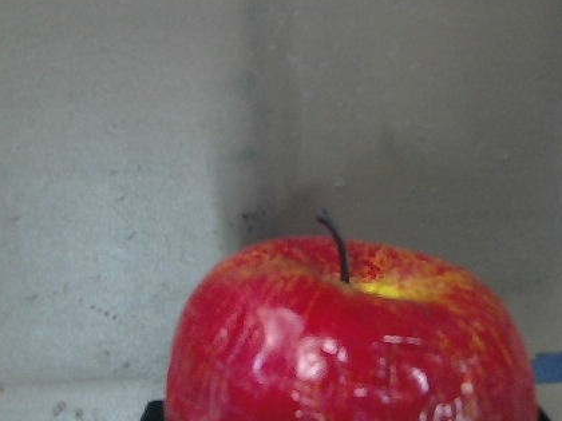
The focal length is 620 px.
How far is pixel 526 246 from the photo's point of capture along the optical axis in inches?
6.99

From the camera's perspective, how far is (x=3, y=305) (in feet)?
0.625

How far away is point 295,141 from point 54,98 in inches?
2.70

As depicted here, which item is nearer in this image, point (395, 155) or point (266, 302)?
point (266, 302)

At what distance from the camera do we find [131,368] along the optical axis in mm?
193

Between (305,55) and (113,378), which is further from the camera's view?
(113,378)

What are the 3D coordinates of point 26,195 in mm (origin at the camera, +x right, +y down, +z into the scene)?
(-74, -4, 182)

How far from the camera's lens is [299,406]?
114 millimetres

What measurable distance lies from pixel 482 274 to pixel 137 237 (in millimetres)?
102

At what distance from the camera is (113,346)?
19.2 cm

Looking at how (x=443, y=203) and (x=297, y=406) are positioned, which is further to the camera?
(x=443, y=203)

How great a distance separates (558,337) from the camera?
0.603 feet

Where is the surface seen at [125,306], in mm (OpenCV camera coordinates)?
(-47, 29, 189)

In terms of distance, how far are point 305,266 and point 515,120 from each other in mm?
77

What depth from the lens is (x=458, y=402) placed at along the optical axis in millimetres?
114

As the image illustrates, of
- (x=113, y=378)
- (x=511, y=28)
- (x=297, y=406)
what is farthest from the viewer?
(x=113, y=378)

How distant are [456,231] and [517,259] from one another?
0.020 m

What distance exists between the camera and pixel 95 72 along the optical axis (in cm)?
17.2

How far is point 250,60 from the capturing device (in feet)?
0.554

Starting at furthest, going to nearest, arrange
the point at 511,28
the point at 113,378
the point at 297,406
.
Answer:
the point at 113,378, the point at 511,28, the point at 297,406

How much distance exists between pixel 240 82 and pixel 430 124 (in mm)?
54

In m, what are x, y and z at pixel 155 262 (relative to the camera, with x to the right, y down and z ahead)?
(-0.037, 0.015, 0.185)

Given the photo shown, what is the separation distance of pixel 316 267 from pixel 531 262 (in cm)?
7.5
